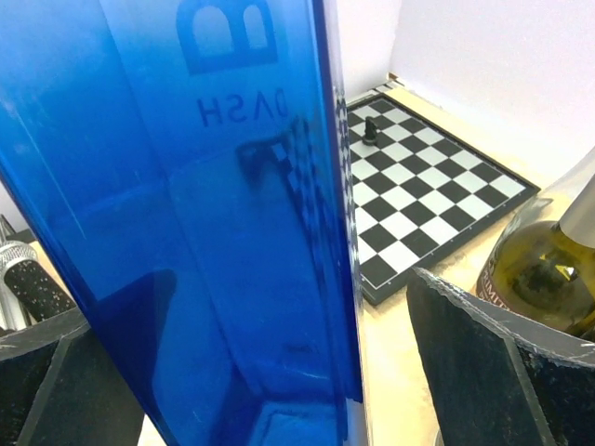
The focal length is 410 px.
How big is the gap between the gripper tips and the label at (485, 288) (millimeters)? 196mm, roughly.
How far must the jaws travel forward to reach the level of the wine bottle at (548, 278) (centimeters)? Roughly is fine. Approx. 6cm.
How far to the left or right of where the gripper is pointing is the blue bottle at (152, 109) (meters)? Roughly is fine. Maybe 0.02m to the left.
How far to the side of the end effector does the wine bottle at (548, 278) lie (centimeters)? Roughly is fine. 16cm to the right.
